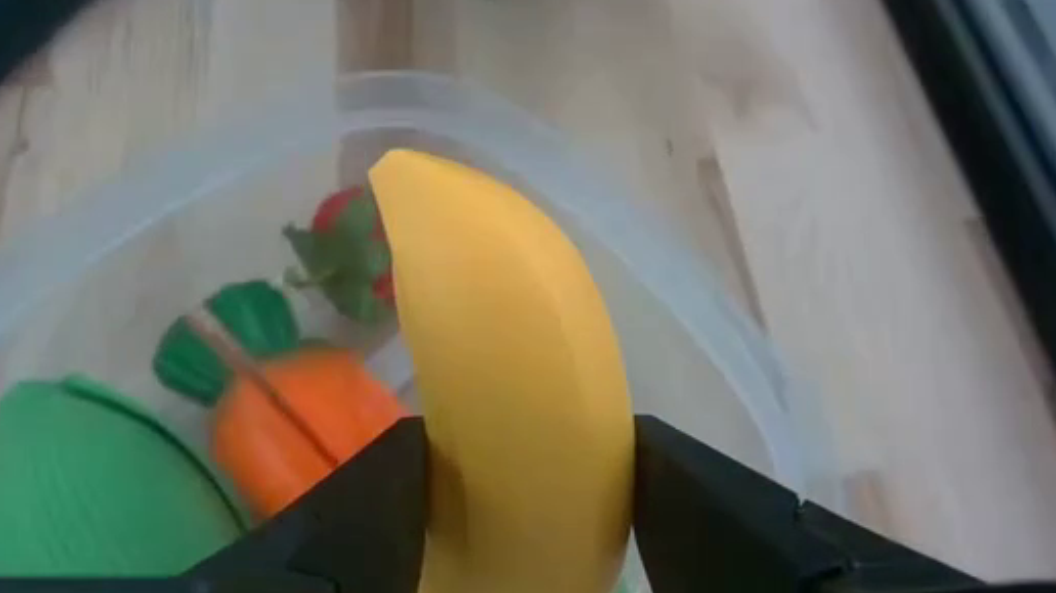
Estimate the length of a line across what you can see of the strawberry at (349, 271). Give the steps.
Actual size: about 3.2 cm
Opposite edges: (322, 201), (369, 321)
Size in pixels = sqrt((369 - 322)^2 + (321 - 201)^2) = 129 px
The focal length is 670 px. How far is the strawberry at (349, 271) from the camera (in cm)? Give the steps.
Distance = focal length * actual size / size in pixels = 670 * 3.2 / 129 = 16.6 cm
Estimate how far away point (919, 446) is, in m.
0.197
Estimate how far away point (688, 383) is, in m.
0.159
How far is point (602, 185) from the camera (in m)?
0.224
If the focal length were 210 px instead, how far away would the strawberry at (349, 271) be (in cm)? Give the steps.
Distance = focal length * actual size / size in pixels = 210 * 3.2 / 129 = 5.2 cm
